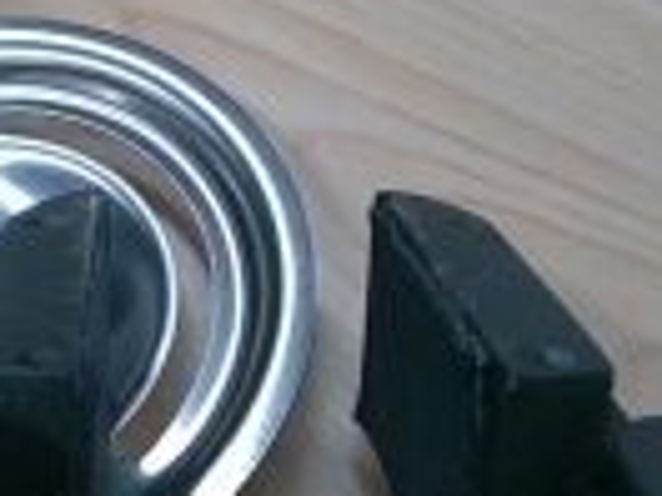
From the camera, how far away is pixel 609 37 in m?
0.140

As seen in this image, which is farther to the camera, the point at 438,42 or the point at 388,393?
the point at 438,42

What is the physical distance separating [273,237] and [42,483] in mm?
38

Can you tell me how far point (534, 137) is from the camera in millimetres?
132

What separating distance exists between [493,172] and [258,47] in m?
0.034

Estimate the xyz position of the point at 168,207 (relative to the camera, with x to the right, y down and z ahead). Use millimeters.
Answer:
(-17, -4, 114)

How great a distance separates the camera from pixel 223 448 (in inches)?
3.84

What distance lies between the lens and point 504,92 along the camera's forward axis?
136mm

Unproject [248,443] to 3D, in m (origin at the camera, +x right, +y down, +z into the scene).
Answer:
(-0.008, 0.018, 0.100)

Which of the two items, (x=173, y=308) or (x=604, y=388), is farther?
(x=173, y=308)

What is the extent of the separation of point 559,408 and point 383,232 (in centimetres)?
2.5

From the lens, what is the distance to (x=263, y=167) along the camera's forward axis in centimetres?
10.7

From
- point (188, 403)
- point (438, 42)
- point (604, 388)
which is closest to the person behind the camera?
point (604, 388)

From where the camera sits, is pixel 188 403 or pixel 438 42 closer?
pixel 188 403

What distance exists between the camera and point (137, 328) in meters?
0.101

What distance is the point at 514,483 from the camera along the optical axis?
7.5 cm

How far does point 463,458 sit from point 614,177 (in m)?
0.061

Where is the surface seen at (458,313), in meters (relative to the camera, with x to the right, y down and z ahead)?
(0.009, 0.005, 0.080)

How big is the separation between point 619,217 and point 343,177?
31 millimetres

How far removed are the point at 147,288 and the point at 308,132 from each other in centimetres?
3.6

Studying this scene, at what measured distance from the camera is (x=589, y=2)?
14.3 centimetres

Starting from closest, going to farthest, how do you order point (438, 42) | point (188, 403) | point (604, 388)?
point (604, 388), point (188, 403), point (438, 42)

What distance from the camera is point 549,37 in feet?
0.460
